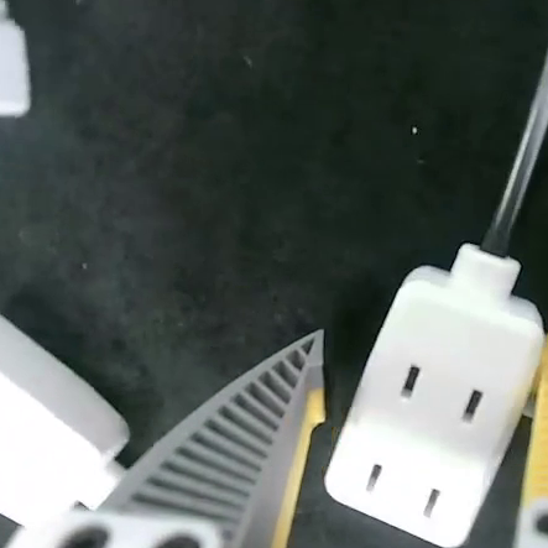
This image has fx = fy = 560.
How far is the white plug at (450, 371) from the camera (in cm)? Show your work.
Real size ≈ 5.4 cm
Opposite edges: (386, 523), (499, 259)
Apparent size = sqrt((499 - 386)^2 + (523 - 259)^2) = 287 px
Distance = focal length * real size / apparent size = 560 * 5.4 / 287 = 10.5 cm
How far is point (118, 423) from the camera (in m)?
0.137
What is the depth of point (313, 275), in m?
0.130
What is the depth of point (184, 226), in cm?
13.5
